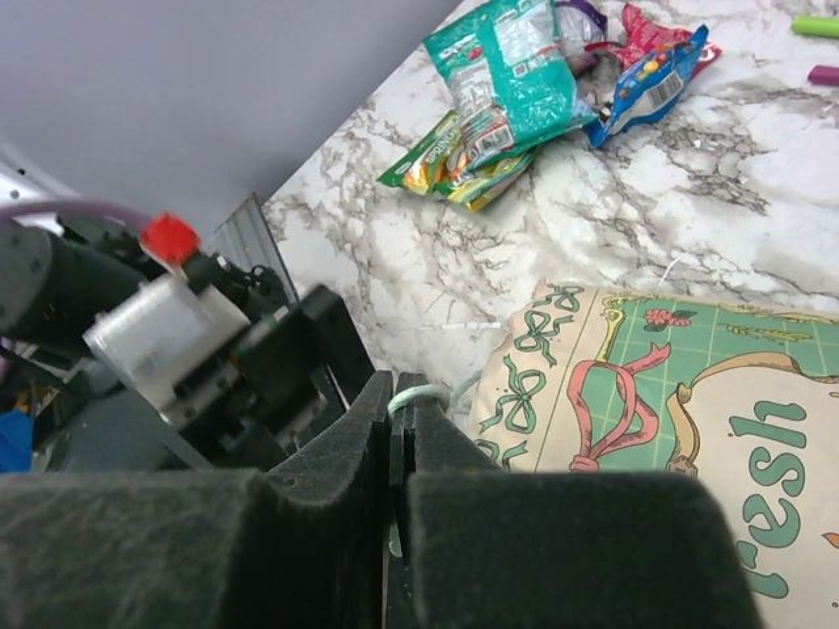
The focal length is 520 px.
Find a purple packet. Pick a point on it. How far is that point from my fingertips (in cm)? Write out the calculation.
Where the fingertips would meet: at (398, 380), depth ≈ 14.9 cm
Purple packet: at (581, 22), depth ≈ 49.7 cm
Ahead = object depth - fingertip depth = 49.7 - 14.9 = 34.8 cm
Right of the fingertips ≈ 16.2 cm
Down from the fingertips ≈ -30.4 cm
Distance = √(ahead² + right² + down²) = √(34.8² + 16.2² + (-30.4)²) = 49.0 cm
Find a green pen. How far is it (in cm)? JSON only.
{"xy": [817, 26], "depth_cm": 40.4}
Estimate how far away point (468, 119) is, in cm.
50.7
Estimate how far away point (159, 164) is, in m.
0.74
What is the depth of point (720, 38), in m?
0.46
